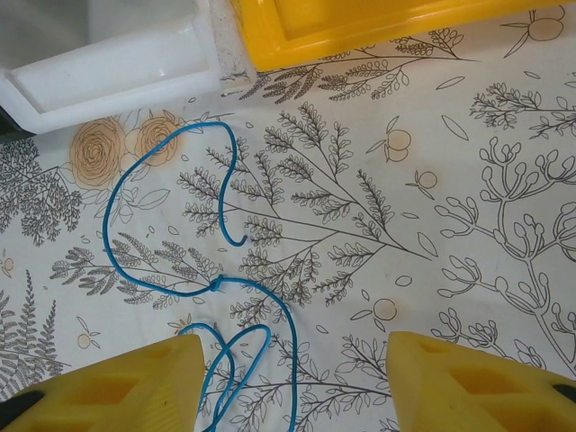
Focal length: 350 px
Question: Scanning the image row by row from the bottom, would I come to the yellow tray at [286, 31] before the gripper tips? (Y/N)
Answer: N.

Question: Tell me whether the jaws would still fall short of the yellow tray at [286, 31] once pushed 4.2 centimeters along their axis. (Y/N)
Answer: Y.

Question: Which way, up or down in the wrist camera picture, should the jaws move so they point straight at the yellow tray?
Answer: Up.

